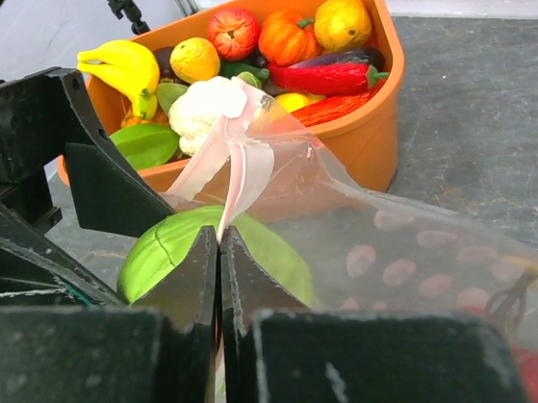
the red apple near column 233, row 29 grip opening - 64 mm.
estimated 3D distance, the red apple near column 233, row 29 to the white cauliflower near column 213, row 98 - 100 mm.
